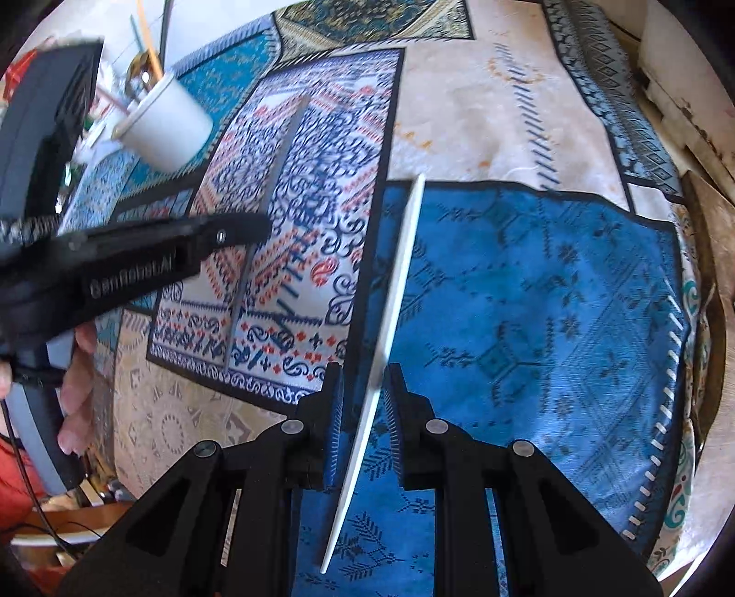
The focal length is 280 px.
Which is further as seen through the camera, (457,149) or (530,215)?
(457,149)

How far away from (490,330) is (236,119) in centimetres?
29.5

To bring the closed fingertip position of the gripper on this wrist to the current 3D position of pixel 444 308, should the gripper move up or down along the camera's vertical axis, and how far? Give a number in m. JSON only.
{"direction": "up", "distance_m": 0.034}

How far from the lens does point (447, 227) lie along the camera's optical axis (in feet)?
0.457

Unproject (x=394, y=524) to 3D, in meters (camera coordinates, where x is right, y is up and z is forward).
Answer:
(0.017, -0.109, 0.108)

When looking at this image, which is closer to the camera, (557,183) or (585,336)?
(585,336)

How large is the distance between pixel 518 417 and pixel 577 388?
3.3 cm

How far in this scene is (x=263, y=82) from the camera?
0.797 ft

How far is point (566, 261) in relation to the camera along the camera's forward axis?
0.115m

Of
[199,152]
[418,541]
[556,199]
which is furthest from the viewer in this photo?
[199,152]

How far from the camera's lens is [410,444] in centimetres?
7.2

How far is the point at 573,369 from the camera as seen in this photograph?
0.339 feet

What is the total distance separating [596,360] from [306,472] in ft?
0.445

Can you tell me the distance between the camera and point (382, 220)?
0.493 ft

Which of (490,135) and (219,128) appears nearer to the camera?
(490,135)

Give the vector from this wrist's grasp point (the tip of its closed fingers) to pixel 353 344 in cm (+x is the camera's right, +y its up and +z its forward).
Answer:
(-0.4, 1.7, 0.8)

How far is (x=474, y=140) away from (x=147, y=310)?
0.919 feet

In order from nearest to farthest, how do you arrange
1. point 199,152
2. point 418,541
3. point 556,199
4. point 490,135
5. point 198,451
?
point 198,451 < point 418,541 < point 556,199 < point 490,135 < point 199,152

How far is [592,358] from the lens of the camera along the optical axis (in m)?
0.101

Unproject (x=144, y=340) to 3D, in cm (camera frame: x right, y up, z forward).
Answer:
(-18.0, -3.1, 18.6)

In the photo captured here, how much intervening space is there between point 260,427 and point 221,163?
0.219m

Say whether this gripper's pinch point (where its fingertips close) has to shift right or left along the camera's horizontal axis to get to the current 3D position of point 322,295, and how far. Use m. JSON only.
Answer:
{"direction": "left", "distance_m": 0.021}

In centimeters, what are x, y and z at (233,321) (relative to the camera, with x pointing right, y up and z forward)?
(-7.8, -1.1, 16.2)

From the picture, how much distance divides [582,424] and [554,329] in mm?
50

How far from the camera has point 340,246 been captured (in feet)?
0.504

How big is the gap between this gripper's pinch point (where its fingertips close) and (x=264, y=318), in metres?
0.067

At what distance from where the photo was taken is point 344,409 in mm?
130
